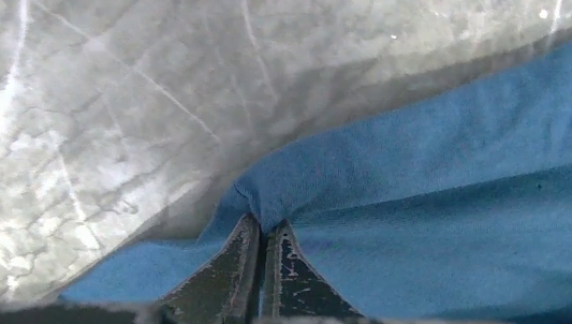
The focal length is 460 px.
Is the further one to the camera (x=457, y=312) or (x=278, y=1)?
(x=457, y=312)

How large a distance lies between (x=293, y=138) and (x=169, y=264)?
65 millimetres

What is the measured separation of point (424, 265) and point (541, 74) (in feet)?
0.257

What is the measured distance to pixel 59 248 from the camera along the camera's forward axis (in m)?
0.167

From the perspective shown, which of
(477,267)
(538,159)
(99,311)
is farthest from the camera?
(477,267)

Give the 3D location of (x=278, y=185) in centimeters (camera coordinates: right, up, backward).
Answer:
(-0.2, -0.7, -14.8)

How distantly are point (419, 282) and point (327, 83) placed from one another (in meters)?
0.088

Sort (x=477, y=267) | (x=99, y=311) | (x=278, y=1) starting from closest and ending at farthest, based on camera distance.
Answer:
(x=99, y=311) < (x=278, y=1) < (x=477, y=267)

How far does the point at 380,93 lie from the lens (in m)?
0.146

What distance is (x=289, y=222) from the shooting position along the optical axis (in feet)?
0.486

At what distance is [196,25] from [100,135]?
0.047m

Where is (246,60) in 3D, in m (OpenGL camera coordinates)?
(-0.012, 0.030, -0.139)

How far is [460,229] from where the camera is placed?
163mm

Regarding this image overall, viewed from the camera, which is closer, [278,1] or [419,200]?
[278,1]

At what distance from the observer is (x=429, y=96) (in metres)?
0.148

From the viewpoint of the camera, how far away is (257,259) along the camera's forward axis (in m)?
0.105

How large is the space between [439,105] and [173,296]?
10.1cm

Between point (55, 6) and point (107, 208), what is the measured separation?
2.64 inches

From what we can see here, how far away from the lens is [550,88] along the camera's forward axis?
143mm

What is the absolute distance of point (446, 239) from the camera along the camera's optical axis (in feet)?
0.549

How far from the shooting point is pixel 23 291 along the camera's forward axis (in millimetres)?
175

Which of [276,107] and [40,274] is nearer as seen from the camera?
[276,107]

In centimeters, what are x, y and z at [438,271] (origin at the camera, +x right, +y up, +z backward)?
(5.9, -4.2, -17.6)
